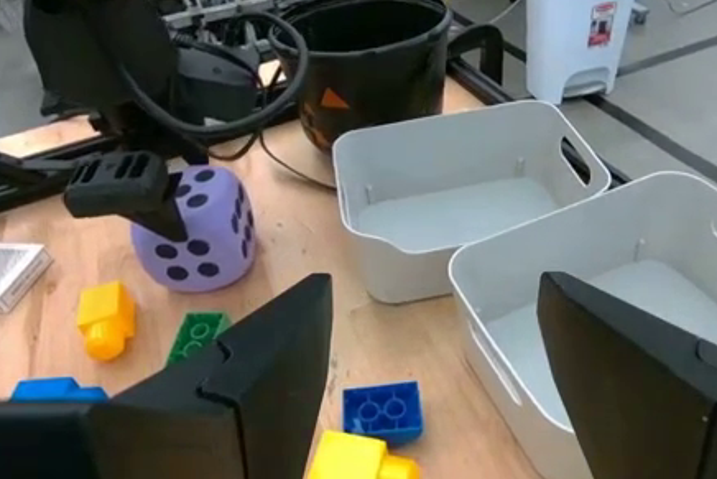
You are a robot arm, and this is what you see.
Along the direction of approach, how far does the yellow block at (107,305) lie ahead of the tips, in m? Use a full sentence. Only counting the approach direction, the yellow block at (107,305) is forward of the fingertip plane by 0.254m.
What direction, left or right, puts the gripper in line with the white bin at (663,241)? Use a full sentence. With the gripper as reference, the white bin at (663,241) sits to the right.
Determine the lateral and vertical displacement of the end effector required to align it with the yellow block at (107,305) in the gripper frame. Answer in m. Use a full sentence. In the tool frame, pointing the fingers straight at the yellow block at (107,305) calls for a shift of 0.220m left and 0.159m down.
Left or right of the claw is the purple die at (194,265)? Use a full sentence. The purple die at (194,265) lies to the gripper's left.
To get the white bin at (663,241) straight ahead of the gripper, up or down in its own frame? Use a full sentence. In gripper coordinates, pointing straight at the white bin at (663,241) requires the gripper to move down.
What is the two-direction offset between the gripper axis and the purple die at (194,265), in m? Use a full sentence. To line the gripper up with the purple die at (194,265) in its own frame, it should move 0.159m left and 0.138m down.
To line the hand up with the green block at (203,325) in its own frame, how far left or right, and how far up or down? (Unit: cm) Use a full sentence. The sideways and vertical offset from the gripper's axis to the green block at (203,325) is 14.3cm left and 16.5cm down.
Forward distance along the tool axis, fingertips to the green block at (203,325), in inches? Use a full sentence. The gripper's remaining advance to be level with the green block at (203,325) is 9.4in.
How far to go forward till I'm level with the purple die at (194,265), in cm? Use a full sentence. The gripper's remaining advance to be level with the purple die at (194,265) is 28.0cm.
